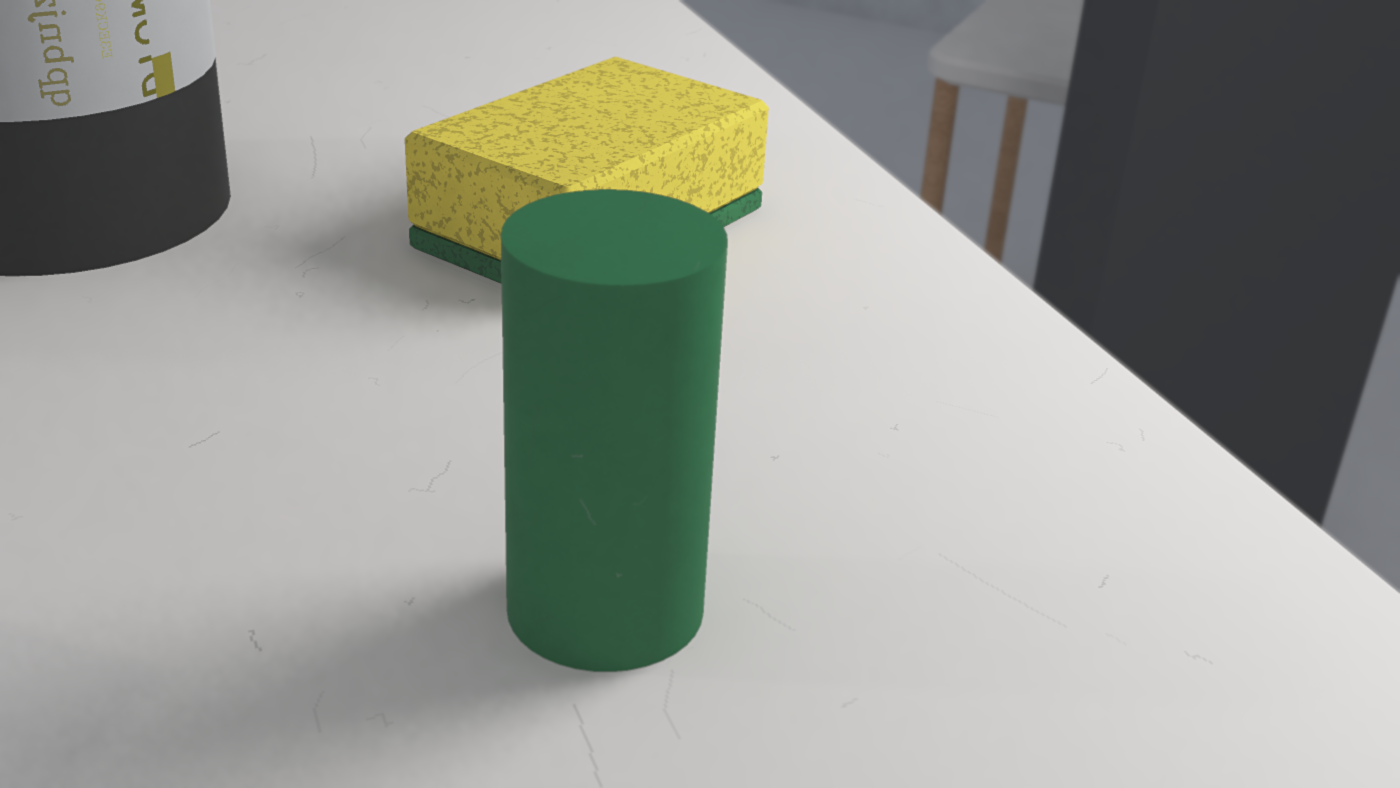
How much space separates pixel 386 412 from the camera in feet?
1.11

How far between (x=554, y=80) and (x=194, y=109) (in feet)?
0.31

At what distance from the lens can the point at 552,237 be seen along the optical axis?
24.5 cm

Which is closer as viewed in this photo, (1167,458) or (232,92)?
(1167,458)

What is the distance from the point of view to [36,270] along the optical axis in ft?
1.26

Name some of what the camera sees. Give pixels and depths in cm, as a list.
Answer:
- cylinder [609,422]: 24.4 cm

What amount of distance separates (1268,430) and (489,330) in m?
1.38

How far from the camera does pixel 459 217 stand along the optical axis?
392 millimetres

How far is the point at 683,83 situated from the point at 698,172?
0.127 feet

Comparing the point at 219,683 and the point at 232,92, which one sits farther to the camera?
the point at 232,92

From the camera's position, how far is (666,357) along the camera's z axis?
241 mm

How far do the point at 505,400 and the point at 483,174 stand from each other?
138 millimetres

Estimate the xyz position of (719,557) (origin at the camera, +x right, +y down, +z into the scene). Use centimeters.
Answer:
(0.4, 3.1, 30.0)

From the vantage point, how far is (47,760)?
245 mm

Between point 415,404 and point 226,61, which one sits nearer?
point 415,404

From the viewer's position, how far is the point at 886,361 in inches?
14.55

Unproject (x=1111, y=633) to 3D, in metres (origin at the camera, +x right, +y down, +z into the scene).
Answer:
(0.075, 0.044, 0.286)

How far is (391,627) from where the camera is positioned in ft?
0.91
